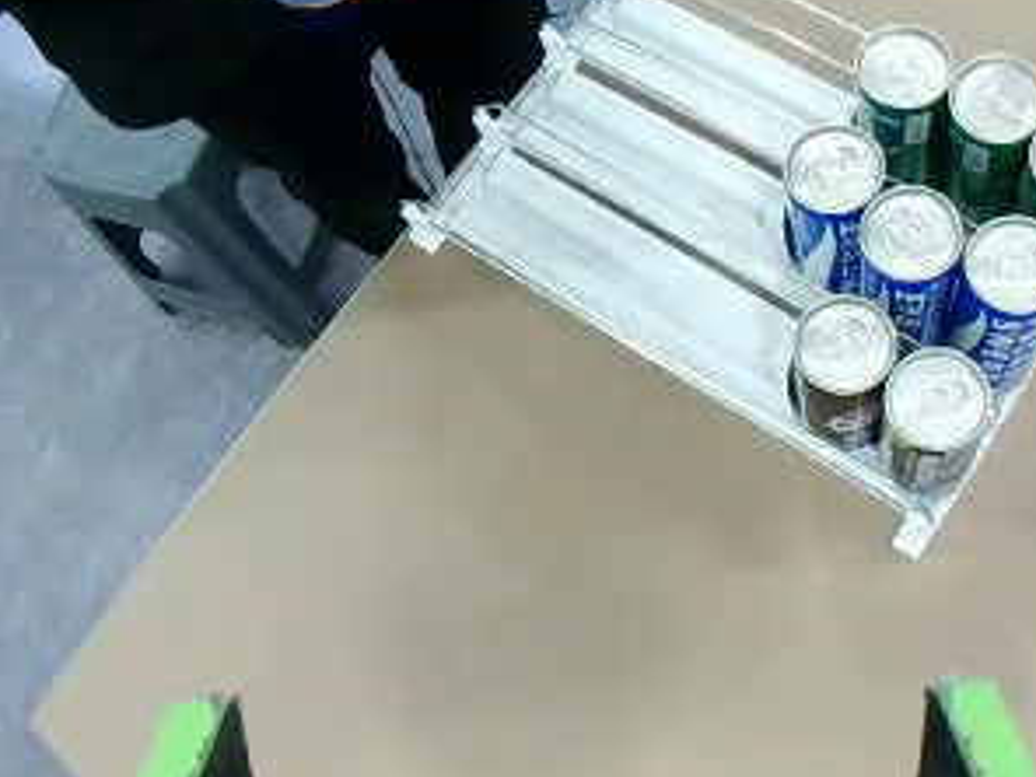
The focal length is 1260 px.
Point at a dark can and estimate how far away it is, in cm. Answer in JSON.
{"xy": [845, 337], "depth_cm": 61.3}
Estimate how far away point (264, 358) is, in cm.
182.7
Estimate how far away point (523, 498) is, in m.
0.748
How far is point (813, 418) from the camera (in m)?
0.675
